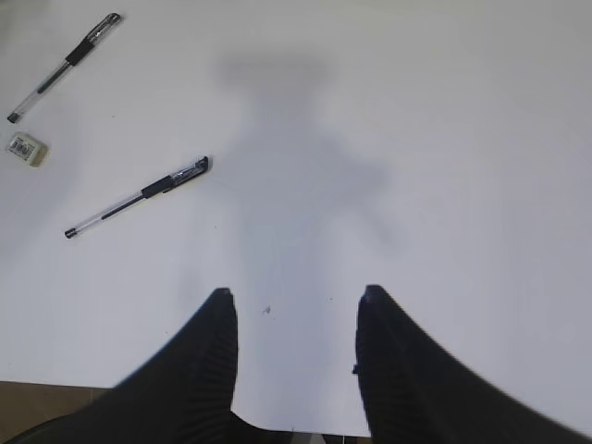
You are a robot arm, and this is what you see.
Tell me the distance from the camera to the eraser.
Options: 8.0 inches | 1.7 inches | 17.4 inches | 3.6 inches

17.4 inches

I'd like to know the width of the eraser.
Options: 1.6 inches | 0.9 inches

0.9 inches

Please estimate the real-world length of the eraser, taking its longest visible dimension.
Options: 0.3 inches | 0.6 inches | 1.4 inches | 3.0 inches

1.4 inches

